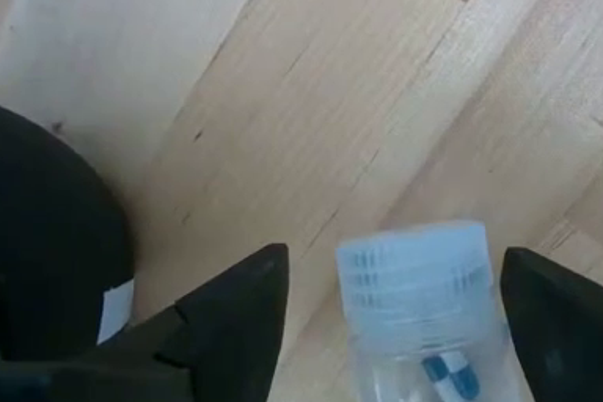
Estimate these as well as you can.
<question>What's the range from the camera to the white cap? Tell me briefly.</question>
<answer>108 millimeters, roughly.</answer>
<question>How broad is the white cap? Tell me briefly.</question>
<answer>About 33 millimeters, judging by the image.</answer>
